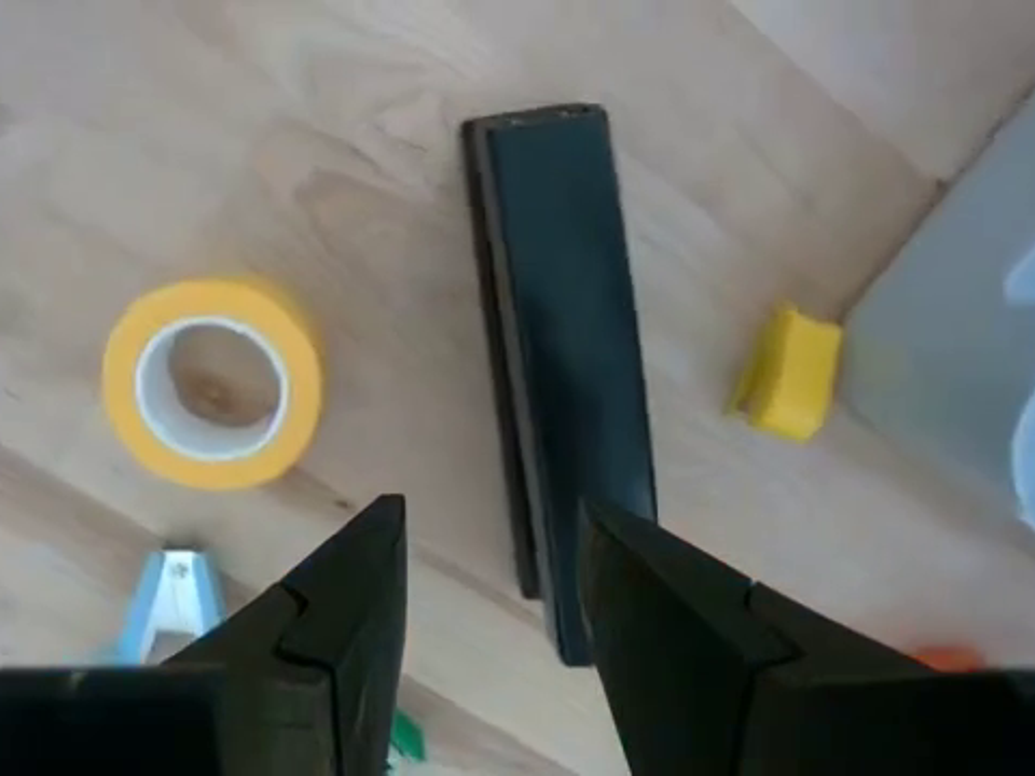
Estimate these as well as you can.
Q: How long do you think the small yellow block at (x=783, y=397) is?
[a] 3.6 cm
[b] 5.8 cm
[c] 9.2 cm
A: a
